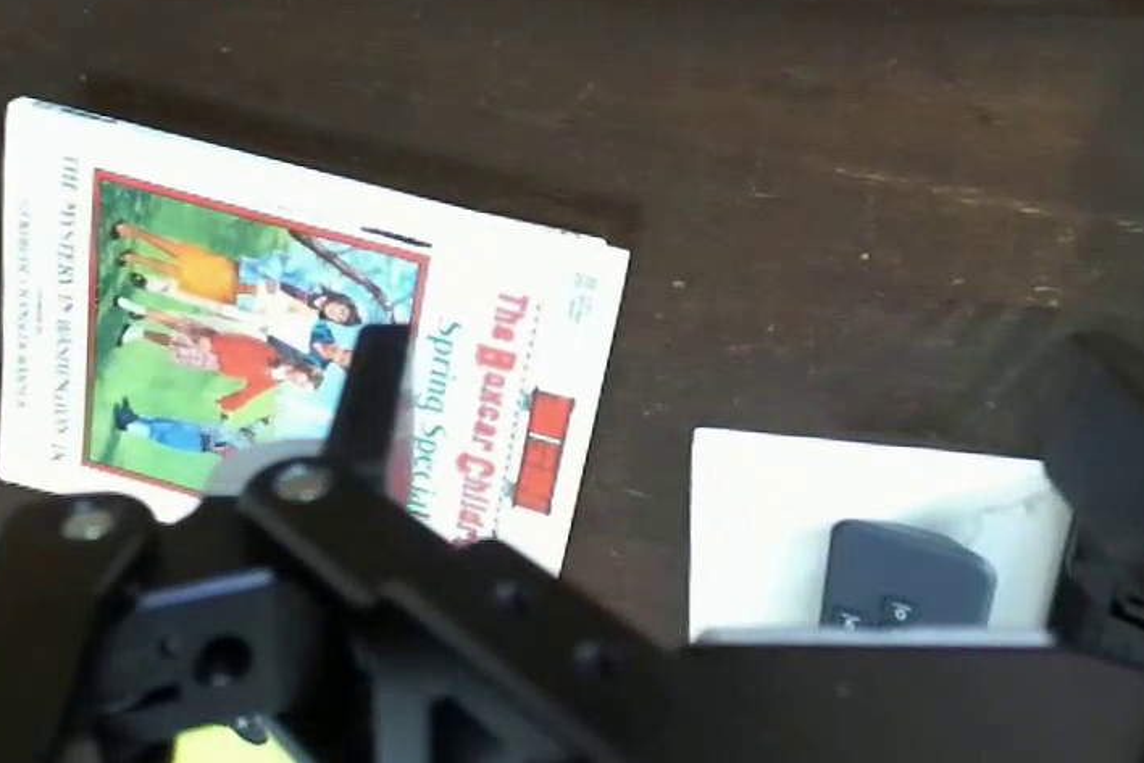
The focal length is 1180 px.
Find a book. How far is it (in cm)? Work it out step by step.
Pixel: (207, 263)
Edge pixels: (3, 287), (589, 430)
Span in pixels = √((589 - 3)² + (430 - 287)²) = 603 px
Real span ≈ 20.8 cm
Distance from the camera = focal length · real span / span in pixels = 1180 · 20.8 / 603 = 40.7 cm
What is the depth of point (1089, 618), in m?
0.296
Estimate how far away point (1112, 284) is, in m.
0.325
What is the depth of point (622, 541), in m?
0.396
